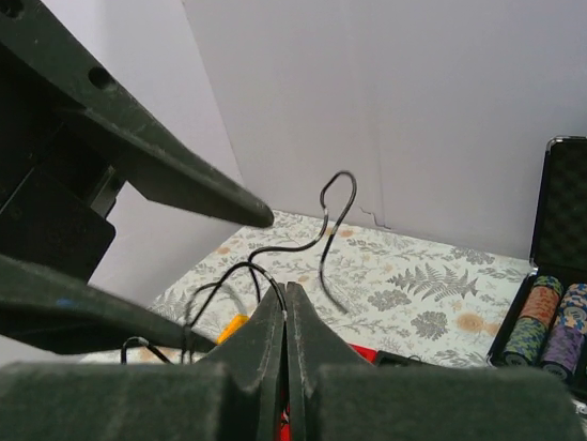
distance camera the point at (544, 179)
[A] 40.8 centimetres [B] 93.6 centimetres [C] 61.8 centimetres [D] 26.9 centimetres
C
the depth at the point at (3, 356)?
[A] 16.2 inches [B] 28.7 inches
B
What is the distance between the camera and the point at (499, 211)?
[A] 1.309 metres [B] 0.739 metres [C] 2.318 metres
B
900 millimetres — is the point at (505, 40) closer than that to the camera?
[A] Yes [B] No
A
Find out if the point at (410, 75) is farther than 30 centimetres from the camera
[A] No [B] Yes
B
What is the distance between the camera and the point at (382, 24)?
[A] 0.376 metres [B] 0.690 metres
B
